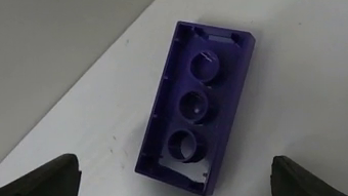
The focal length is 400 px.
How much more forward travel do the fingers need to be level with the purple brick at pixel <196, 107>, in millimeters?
24 millimeters
